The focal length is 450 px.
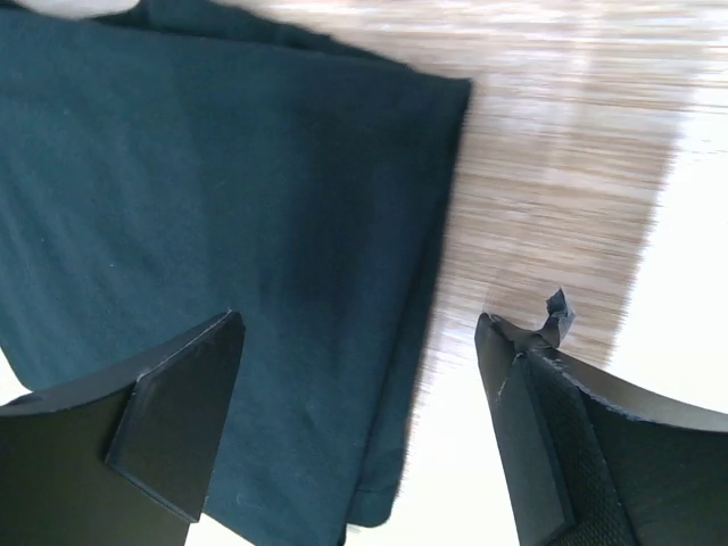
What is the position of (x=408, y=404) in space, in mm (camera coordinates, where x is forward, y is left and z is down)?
(174, -17, 52)

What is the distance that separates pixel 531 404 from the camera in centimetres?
10.4

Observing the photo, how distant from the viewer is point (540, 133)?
12.6 centimetres

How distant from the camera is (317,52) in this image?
136 millimetres

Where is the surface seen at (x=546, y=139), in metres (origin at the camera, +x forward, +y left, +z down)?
(0.125, -0.051, -0.038)

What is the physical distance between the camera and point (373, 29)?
13.4 centimetres

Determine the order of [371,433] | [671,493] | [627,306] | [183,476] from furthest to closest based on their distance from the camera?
[371,433]
[627,306]
[183,476]
[671,493]

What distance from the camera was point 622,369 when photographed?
139mm

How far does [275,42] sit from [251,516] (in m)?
0.21

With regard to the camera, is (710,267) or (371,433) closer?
(710,267)

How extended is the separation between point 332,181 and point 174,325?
0.10 metres

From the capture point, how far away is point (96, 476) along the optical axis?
0.07 metres

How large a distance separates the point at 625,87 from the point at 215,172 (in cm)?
12.8

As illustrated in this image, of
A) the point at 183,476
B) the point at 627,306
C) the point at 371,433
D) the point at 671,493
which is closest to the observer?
the point at 671,493

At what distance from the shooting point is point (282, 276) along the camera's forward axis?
161 mm

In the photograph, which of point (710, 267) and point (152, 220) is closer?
point (710, 267)

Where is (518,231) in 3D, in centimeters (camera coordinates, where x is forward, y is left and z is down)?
(13.7, -4.7, -1.3)

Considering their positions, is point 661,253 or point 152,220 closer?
point 661,253

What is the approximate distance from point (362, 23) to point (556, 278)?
0.10 metres

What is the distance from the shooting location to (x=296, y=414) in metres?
0.18

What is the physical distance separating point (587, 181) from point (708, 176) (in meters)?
0.03

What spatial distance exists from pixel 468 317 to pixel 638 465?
91mm

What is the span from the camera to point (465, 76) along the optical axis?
0.13m
